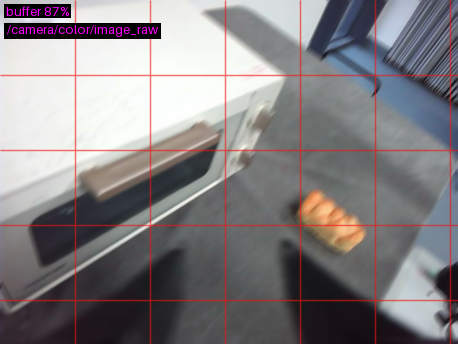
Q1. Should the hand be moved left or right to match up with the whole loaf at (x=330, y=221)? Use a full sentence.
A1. To reach the whole loaf at (x=330, y=221), the hand has to go right.

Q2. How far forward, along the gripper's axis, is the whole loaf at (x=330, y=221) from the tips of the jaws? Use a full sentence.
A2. Measured along the approach axis, the fingertips are short of the whole loaf at (x=330, y=221) by 13.2 inches.

